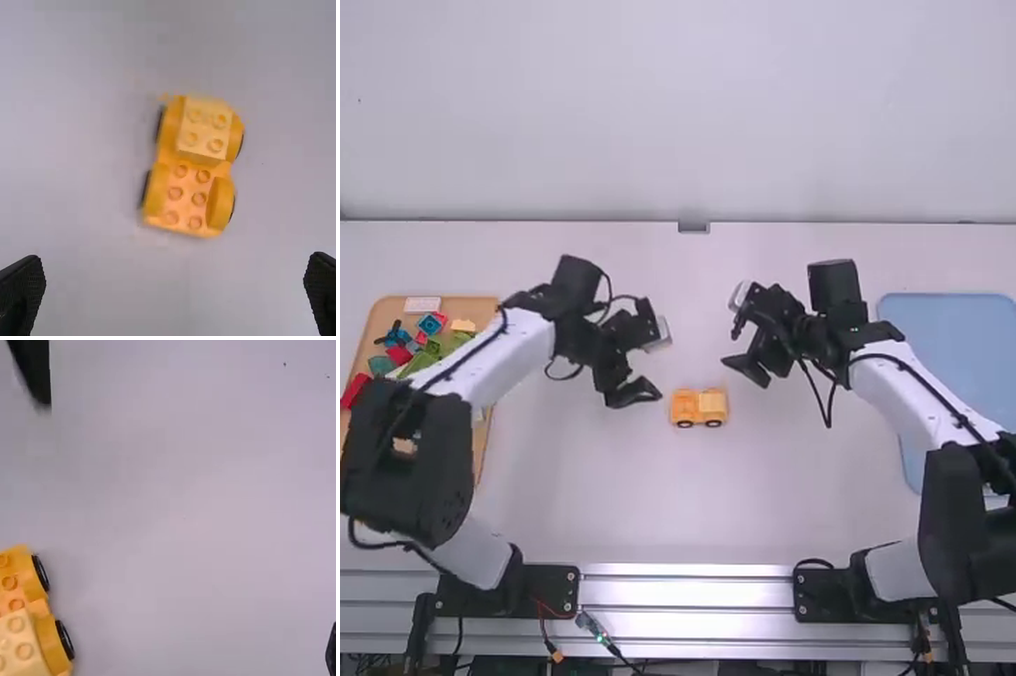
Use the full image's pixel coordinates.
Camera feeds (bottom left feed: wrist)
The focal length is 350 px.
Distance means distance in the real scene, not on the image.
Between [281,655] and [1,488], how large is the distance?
24.9 centimetres

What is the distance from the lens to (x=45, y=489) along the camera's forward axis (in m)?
0.281

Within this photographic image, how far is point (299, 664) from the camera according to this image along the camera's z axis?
9.72 inches

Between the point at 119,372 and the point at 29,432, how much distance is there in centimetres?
10.8

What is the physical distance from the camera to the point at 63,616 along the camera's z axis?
0.789ft

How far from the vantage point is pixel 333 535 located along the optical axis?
0.296 m

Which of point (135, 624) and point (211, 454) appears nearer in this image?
point (135, 624)

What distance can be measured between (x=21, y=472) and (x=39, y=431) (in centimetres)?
4.3

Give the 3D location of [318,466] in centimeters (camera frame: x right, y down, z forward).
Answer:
(13.8, -3.8, 32.6)

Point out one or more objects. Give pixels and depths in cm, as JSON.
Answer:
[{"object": "worktop", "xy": [208, 530], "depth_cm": 28.3}]

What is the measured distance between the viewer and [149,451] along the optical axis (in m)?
0.309

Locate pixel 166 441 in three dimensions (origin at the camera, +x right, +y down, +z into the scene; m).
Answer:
(-0.002, -0.059, 0.316)

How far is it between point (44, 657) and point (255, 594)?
6.08 inches

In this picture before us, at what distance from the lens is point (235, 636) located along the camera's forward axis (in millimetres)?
250

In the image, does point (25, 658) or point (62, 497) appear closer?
point (25, 658)

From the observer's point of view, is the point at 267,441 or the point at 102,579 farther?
the point at 267,441

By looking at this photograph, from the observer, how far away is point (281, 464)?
322 mm

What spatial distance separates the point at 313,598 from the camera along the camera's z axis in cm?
27.0
